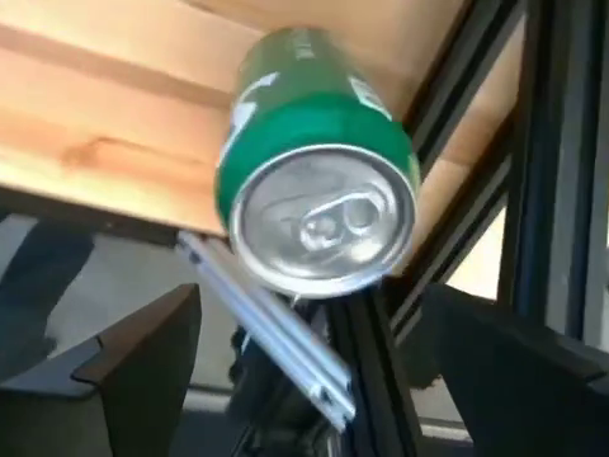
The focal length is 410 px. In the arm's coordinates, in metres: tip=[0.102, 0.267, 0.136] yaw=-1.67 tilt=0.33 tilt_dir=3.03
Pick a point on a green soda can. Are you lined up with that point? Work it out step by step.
Green soda can: at (315, 179)
Where the gripper would land: (314, 255)
Error right in the picture ≈ 0.000 m
Error up in the picture ≈ 0.024 m
Picture right, in the arm's axes = (cos(yaw), sin(yaw)) = (cos(-1.67), sin(-1.67)) = (-0.099, -0.995)
Picture up, in the arm's axes = (-sin(yaw), cos(yaw)) = (0.995, -0.099)
Move = error right × picture right + error up × picture up = 0.000 × (-0.099, -0.995) + 0.024 × (0.995, -0.099) = (0.024, -0.002) m
Goal = tip + move = (0.102, 0.267) + (0.024, -0.002) = (0.126, 0.265) m
Distance to move = √(0.024² + (-0.002)²) = 0.024 m
Lined up (within 0.02 m)? 0.024 ≥ 0.02, so no
